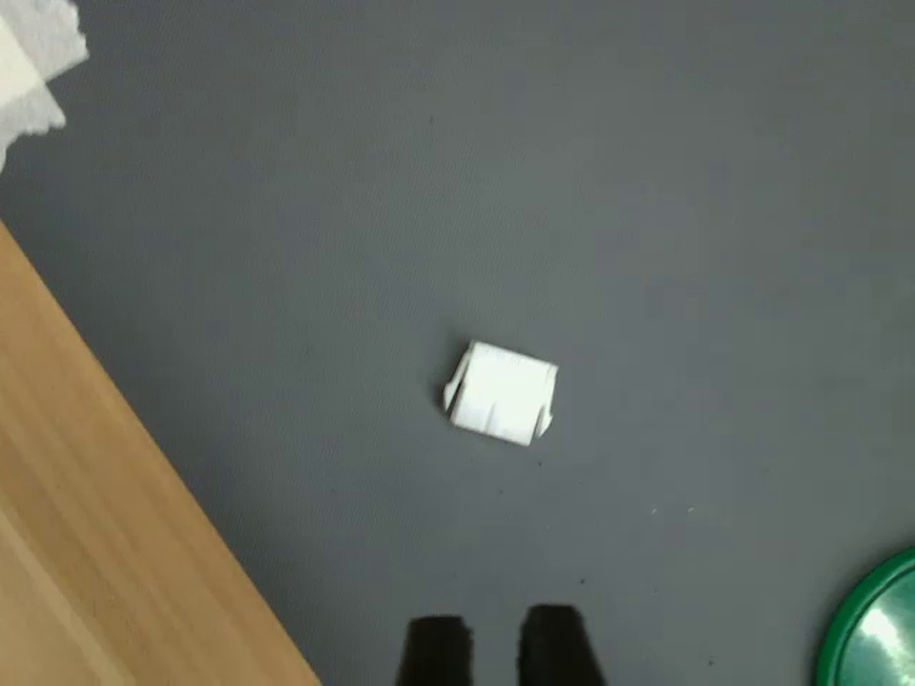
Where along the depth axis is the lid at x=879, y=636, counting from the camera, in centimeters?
28
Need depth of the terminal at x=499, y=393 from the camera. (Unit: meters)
0.25
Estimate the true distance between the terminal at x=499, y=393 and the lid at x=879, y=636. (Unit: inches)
6
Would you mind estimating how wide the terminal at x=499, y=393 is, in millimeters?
30
